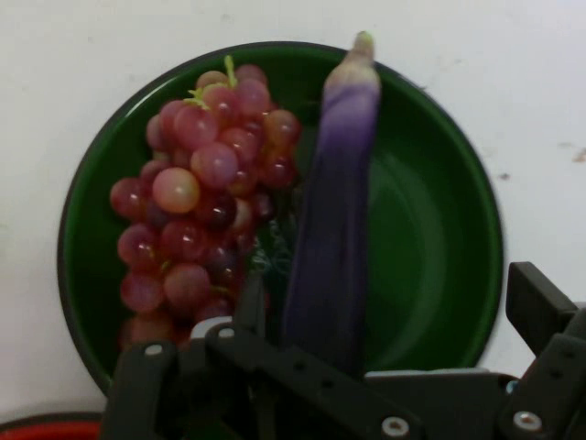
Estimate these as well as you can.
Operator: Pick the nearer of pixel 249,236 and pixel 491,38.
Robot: Pixel 249,236 is nearer the lens.
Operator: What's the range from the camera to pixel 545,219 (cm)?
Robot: Approximately 30.5 cm.
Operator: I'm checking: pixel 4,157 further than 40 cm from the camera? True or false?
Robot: False.
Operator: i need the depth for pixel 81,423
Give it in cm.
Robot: It's roughly 24.2 cm from the lens.
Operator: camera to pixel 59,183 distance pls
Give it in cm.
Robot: About 31.9 cm from the camera.
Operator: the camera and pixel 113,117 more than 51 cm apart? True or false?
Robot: False.
